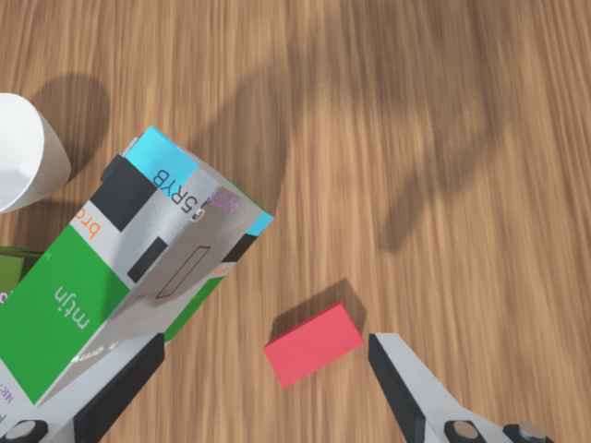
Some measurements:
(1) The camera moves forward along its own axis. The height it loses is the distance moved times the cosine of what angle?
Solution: 12 degrees
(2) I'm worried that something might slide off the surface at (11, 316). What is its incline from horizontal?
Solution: 0 degrees
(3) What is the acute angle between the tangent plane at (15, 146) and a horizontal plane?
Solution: 53 degrees
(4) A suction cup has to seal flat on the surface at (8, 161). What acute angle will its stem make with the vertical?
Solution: 53 degrees
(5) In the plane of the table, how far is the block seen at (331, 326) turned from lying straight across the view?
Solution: 30 degrees
